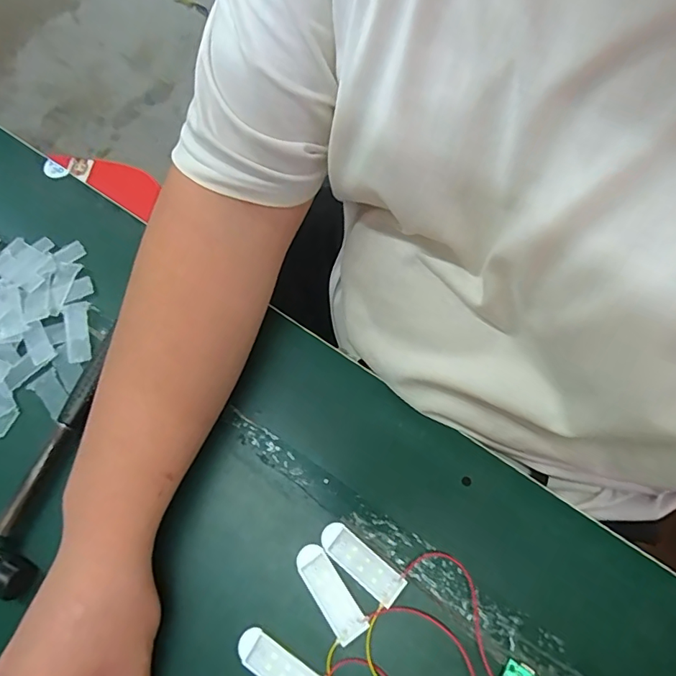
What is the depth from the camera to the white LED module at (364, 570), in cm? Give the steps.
Edges: (323, 528), (398, 596)
True span parallel to the image plane ≈ 6.3 cm
Apparent span = √((398 - 323)² + (596 - 528)²) = 101 px
Focal length ≈ 490 px
Distance = focal length × true span / apparent span = 490 × 6.3 / 101 = 30.6 cm
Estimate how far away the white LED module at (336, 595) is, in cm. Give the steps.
Edges: (304, 546), (356, 637)
True span parallel to the image plane ≈ 6.5 cm
Apparent span = √((356 - 304)² + (637 - 546)²) = 105 px
Distance = focal length × true span / apparent span = 490 × 6.5 / 105 = 30.3 cm
